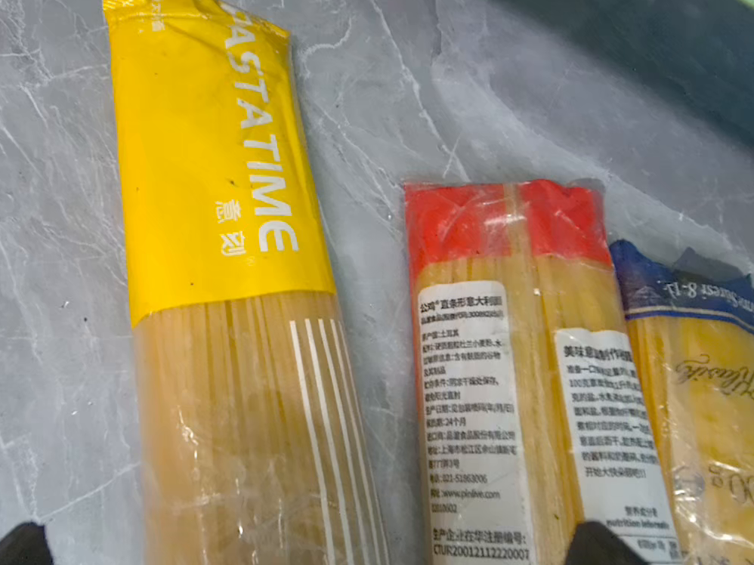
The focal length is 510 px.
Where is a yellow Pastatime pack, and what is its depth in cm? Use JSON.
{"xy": [220, 201], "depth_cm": 19.7}
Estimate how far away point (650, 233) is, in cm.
25.5
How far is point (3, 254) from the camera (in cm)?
20.9
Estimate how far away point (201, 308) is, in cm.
18.0
